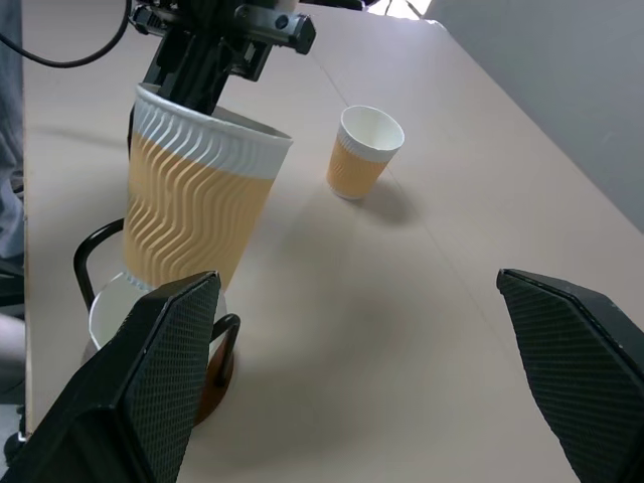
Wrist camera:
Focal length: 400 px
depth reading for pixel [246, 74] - 20.4 centimeters
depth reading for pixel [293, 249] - 39.7 centimeters
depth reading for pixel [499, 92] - 80.0 centimeters
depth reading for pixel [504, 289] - 10.1 centimeters
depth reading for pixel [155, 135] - 16.6 centimeters
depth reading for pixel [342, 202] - 45.9 centimeters
